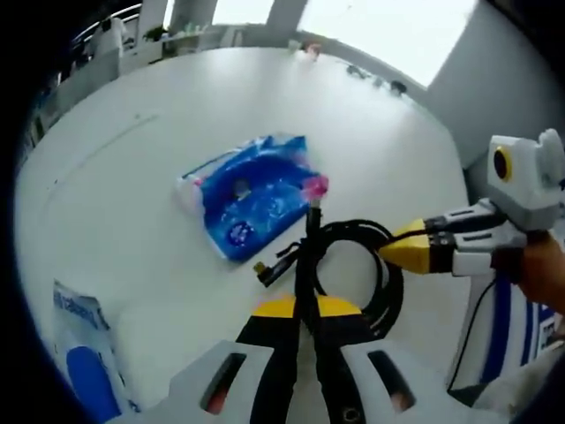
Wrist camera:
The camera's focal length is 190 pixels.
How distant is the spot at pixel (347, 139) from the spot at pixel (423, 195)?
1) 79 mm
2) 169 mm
2

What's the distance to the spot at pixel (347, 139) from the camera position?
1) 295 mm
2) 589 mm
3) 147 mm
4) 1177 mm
1

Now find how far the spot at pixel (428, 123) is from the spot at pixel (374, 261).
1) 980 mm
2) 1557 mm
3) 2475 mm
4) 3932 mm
1

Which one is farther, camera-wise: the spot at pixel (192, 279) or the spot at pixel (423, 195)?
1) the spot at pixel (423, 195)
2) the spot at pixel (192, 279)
1

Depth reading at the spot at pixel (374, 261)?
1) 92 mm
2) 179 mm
2

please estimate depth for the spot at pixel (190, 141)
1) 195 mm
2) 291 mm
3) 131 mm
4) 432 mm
1

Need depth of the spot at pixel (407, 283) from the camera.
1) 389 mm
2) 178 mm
2

